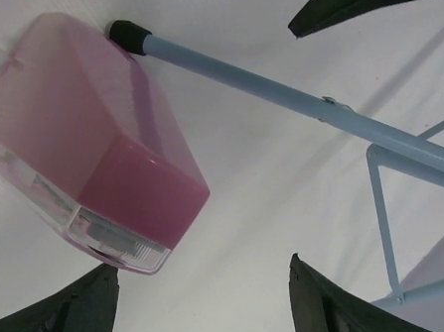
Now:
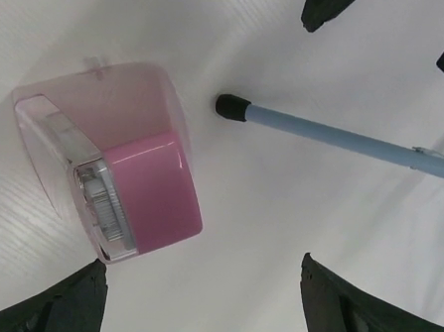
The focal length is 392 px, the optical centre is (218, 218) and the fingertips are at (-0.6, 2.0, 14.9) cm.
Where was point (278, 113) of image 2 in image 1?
[184, 49]
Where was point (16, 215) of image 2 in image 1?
out of view
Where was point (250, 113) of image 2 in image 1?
[150, 45]
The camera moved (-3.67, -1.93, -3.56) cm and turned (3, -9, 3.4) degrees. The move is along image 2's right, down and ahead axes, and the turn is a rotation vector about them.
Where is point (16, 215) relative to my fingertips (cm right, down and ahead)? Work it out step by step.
Match in image 1: out of view, so can't triangulate
Depth by eye: about 29.9 cm
Right of the camera: about -15.6 cm
Down from the camera: about -0.2 cm
Offset = (right, down, depth) - fingertips = (-15.6, -0.2, 29.9) - (-0.6, 2.0, 14.9) = (-15.0, -2.2, 15.0) cm
Between the fingers? no
